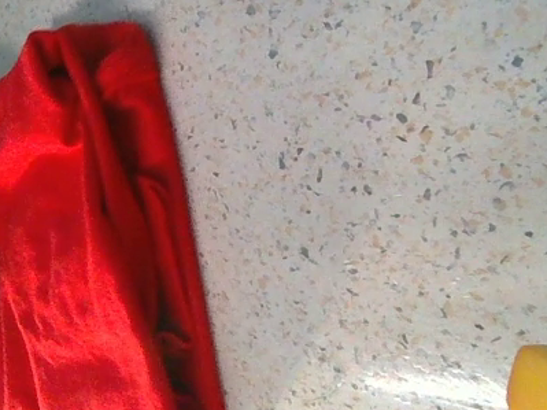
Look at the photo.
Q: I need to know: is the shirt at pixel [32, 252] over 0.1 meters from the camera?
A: Yes.
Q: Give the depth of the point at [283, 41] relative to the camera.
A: 0.171 meters.
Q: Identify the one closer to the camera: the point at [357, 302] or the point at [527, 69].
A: The point at [527, 69].
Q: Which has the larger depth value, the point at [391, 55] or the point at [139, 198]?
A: The point at [139, 198].
